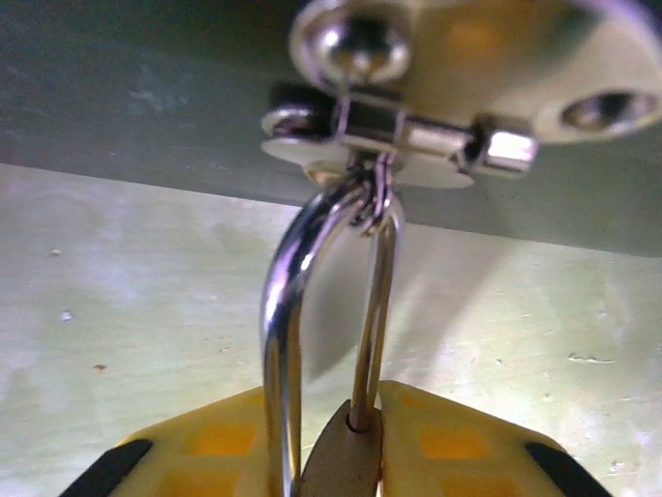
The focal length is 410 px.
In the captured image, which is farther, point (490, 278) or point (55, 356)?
point (490, 278)

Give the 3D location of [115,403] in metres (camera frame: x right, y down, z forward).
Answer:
(-0.048, 0.034, 0.089)

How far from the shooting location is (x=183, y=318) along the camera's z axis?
0.305 ft

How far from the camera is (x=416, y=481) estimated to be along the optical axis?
0.056 m

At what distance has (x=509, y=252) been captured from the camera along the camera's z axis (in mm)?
114

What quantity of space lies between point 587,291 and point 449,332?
47 mm

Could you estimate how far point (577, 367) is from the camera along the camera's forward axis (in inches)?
4.65

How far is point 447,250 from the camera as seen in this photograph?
109 mm

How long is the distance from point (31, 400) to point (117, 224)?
0.041m

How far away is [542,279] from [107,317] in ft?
0.373

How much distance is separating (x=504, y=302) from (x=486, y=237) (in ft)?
0.062

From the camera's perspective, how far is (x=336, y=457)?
0.078 meters

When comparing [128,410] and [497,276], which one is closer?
[128,410]

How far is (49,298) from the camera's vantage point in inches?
3.41

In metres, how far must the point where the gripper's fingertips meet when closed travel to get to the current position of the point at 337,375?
0.006

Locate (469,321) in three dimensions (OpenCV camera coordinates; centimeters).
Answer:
(3.8, 2.0, 11.0)

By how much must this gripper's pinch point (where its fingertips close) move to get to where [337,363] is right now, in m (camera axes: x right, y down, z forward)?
(0.001, -0.001, 0.006)

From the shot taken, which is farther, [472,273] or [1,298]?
[472,273]

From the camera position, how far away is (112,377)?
0.089 m

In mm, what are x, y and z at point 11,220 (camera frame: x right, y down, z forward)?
(-68, -6, 85)

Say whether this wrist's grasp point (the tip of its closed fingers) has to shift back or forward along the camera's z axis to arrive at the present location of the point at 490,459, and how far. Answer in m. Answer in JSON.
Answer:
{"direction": "back", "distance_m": 0.035}

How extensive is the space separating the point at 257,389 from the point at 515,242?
0.263 ft

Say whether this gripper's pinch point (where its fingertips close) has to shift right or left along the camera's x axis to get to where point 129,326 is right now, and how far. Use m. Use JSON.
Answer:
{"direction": "left", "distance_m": 0.046}

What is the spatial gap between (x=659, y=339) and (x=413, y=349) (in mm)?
83

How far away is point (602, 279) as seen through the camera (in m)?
0.121
